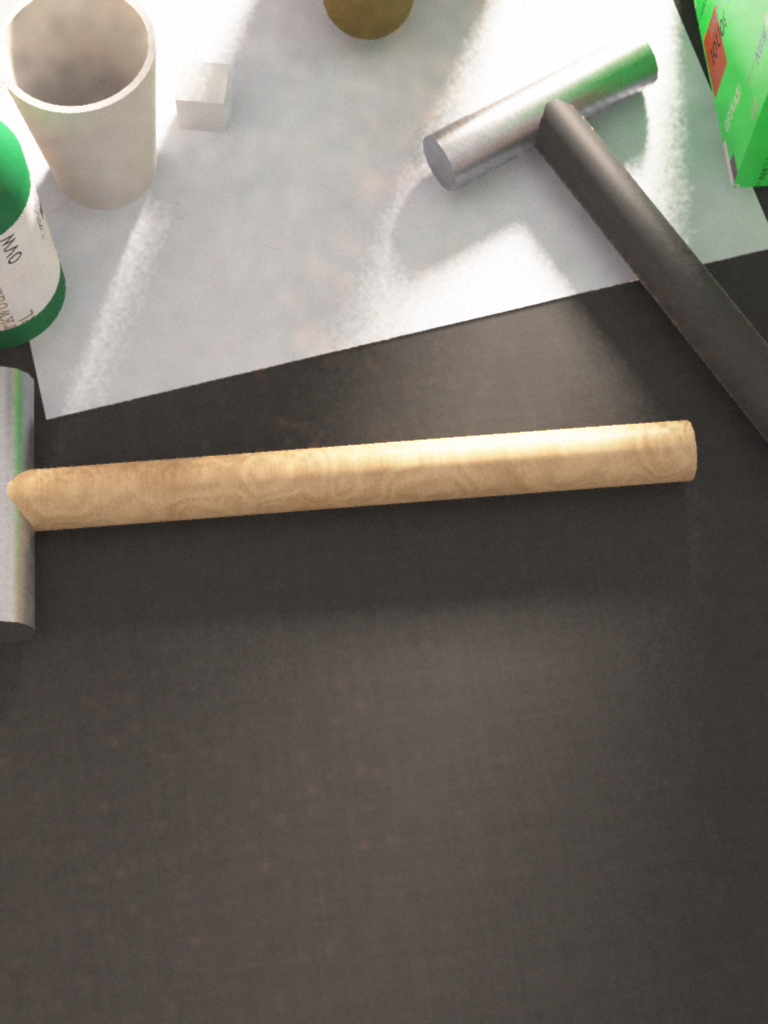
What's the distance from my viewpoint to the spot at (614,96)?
~72.1 cm.
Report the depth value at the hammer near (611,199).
~69.1 cm.
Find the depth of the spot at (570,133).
~70.2 cm.
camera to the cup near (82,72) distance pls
~69.7 cm.
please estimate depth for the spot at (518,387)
~68.3 cm.
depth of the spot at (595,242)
~71.1 cm.
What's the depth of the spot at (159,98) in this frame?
~73.7 cm.
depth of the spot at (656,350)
~69.1 cm.
